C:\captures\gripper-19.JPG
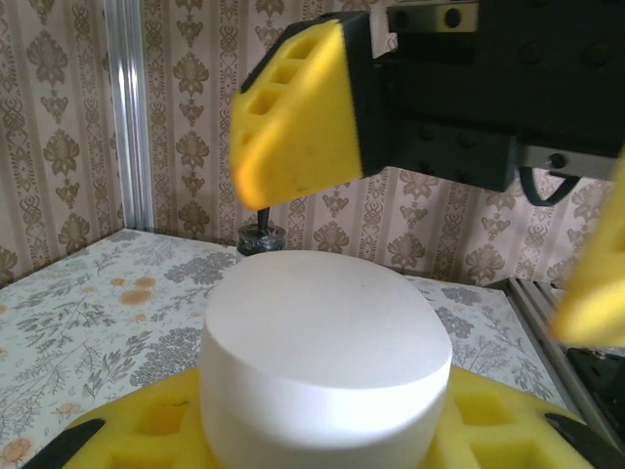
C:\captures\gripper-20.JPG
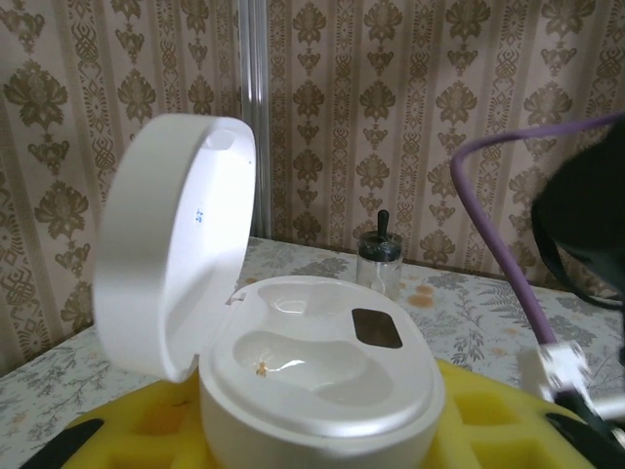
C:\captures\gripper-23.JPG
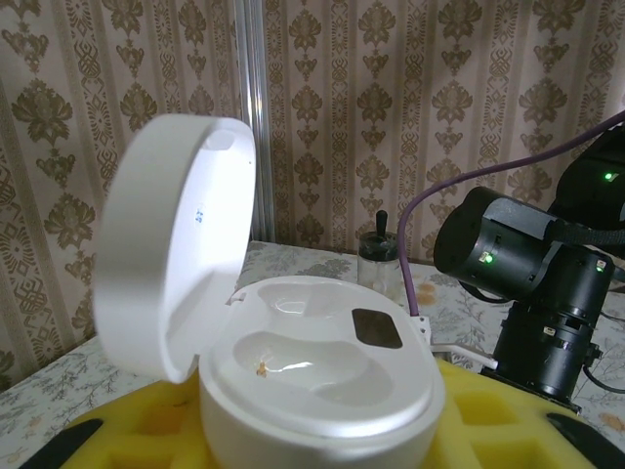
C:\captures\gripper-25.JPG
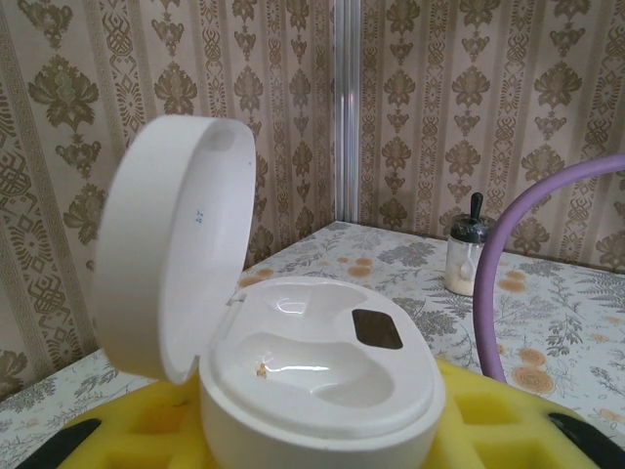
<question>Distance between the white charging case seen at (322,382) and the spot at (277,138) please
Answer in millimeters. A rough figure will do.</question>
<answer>Around 676 millimeters.</answer>
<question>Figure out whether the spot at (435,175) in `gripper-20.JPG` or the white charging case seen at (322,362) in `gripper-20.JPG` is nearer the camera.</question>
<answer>The white charging case seen at (322,362) in `gripper-20.JPG`.</answer>
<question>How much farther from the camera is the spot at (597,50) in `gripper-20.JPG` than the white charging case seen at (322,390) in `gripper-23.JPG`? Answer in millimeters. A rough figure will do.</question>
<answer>506 millimeters.</answer>
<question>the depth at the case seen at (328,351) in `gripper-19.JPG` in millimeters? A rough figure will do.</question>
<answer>Around 50 millimeters.</answer>
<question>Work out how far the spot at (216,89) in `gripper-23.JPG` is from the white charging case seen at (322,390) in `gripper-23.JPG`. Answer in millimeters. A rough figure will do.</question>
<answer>Around 753 millimeters.</answer>
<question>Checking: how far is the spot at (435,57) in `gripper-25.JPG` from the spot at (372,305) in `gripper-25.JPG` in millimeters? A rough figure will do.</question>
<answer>Around 767 millimeters.</answer>
